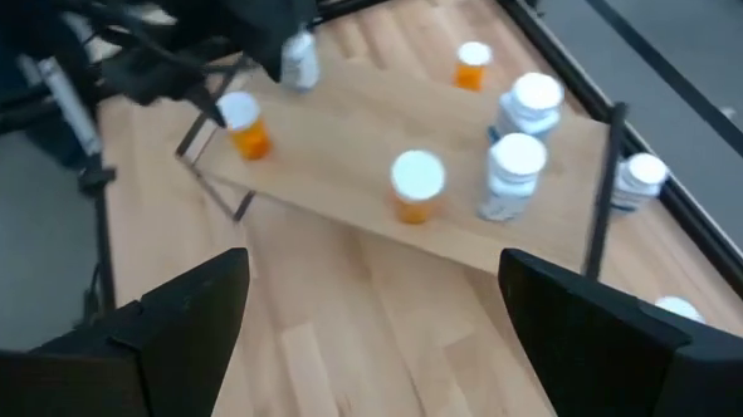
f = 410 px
Input: Does nudging the orange-bodied bottle at (238, 104) on its left side, as the camera sees it, move it farther or closer, relative to the white bottle at (517, 153)?
Output: closer
Input: If a card slides sideways across the lens and the white bottle at (517, 153) is still visible after the orange-bodied bottle at (238, 104) is hidden, which side did the card come from, left or right?
Output: left
